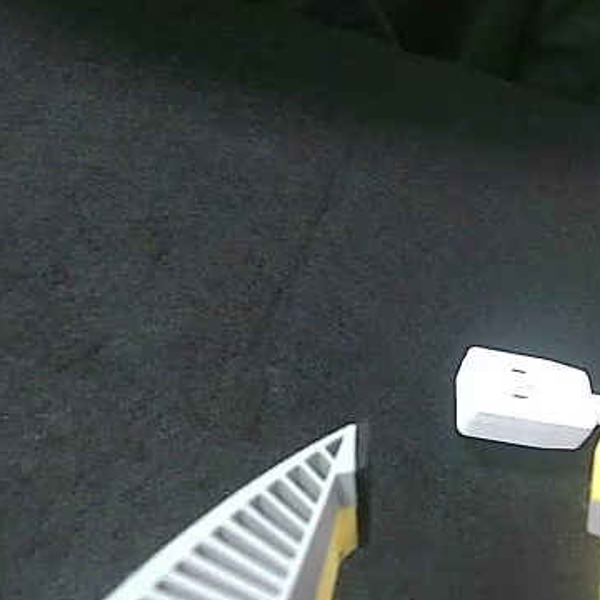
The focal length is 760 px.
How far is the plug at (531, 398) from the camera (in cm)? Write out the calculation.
True size: about 3.3 cm
Edge pixels: (523, 446), (539, 359)
Apparent size = sqrt((539 - 523)^2 + (446 - 359)^2) = 88 px
Depth = focal length * true size / apparent size = 760 * 3.3 / 88 = 28.5 cm
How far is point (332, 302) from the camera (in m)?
0.306
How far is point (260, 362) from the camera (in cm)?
28.0
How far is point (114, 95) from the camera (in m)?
0.359
